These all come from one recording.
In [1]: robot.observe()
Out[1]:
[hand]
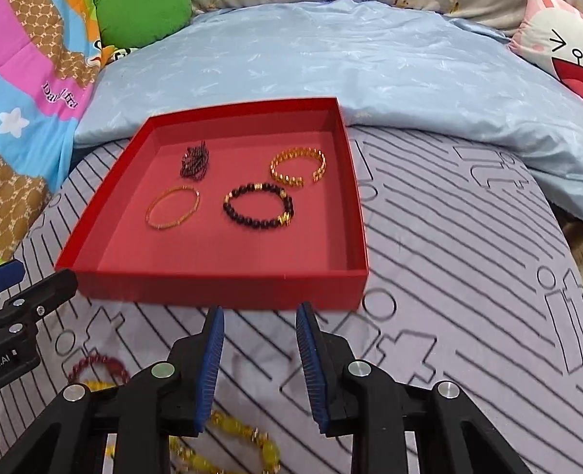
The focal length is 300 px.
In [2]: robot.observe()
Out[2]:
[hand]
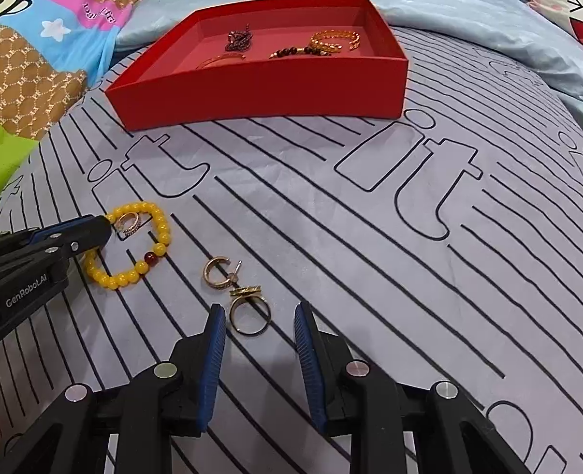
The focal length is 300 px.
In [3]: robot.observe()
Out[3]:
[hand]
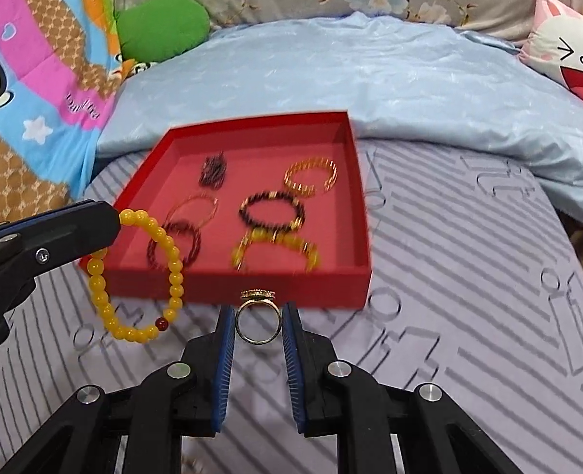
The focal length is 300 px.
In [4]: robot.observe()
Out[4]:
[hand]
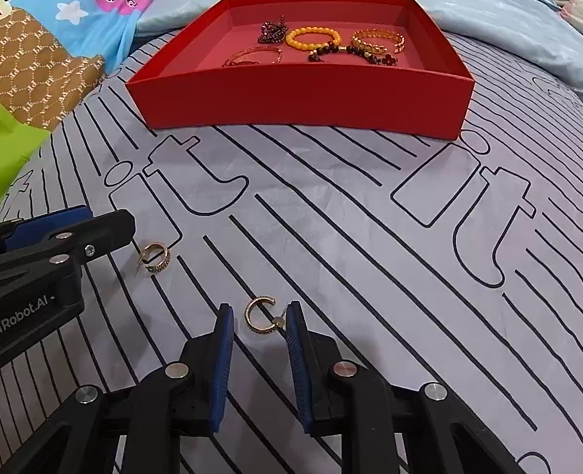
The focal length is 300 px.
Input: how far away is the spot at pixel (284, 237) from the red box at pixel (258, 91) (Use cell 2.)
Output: 111 millimetres
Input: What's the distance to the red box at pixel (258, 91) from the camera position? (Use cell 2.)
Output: 196 millimetres
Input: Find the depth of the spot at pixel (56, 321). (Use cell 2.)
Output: 140 millimetres
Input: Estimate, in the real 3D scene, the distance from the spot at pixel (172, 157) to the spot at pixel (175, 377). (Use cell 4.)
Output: 167 millimetres
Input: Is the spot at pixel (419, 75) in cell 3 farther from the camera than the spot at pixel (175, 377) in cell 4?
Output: yes
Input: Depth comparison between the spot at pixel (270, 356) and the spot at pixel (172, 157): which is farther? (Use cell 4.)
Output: the spot at pixel (172, 157)
